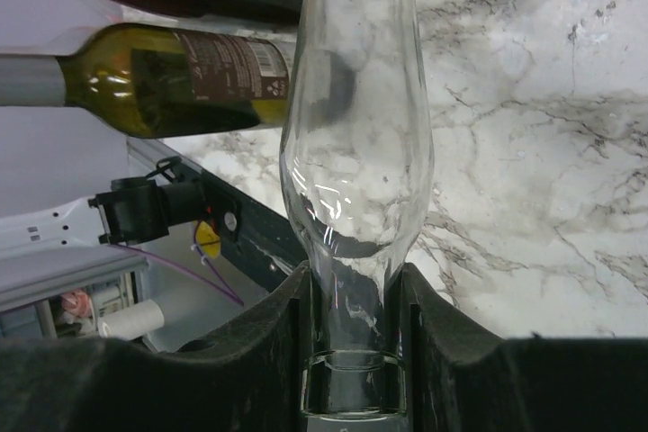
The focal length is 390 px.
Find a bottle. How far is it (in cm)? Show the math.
Location: (170, 81)
Edges: (132, 135), (146, 25)
Apparent size = √((146 - 132)² + (135 - 25)²) = 111 px
Actual size ≈ 7.1 cm
Depth = focal length · actual size / apparent size = 390 · 7.1 / 111 = 24.9 cm
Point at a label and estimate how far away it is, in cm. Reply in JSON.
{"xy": [239, 67], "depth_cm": 27.7}
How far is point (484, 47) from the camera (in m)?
0.286
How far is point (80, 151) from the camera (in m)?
0.707
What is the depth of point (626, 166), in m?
0.247
